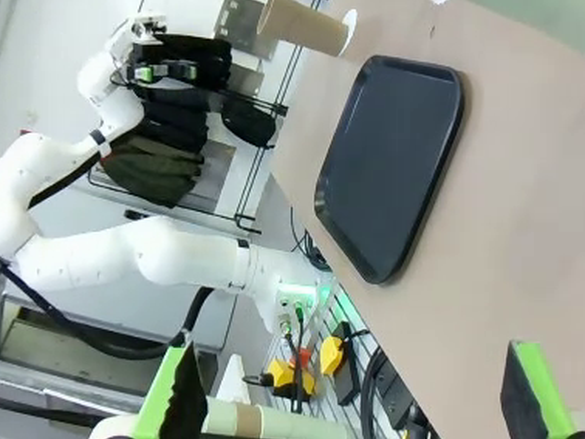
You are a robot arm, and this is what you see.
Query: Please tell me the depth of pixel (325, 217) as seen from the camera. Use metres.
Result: 0.845 metres
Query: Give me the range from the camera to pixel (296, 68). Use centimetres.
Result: 438.9 centimetres
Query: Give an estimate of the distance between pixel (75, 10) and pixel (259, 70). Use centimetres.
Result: 154.9 centimetres
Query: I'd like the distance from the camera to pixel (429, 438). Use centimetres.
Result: 66.6 centimetres
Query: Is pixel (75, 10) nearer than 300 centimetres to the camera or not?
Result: nope
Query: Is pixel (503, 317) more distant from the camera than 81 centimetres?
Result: nope
